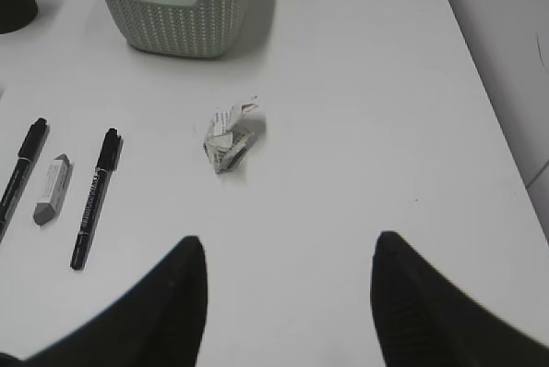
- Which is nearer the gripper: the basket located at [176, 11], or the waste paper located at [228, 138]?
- The waste paper.
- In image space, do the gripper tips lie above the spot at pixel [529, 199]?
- No.
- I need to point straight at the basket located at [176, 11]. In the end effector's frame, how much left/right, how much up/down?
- 10.6 cm to the left and 3.4 cm up.
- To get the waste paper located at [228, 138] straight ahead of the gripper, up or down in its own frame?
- Down.
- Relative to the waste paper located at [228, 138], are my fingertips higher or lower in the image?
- Lower.
